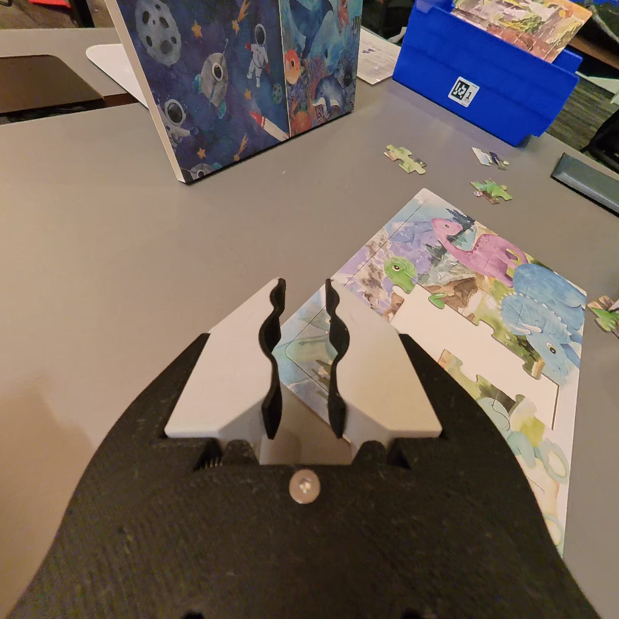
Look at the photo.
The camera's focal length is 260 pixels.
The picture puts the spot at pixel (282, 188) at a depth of 265 millimeters.
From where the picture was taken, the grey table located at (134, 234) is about 198 millimeters away.
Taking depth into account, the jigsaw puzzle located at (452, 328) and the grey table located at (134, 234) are 267 millimeters apart.
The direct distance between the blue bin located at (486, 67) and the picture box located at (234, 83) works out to 437 millimeters.
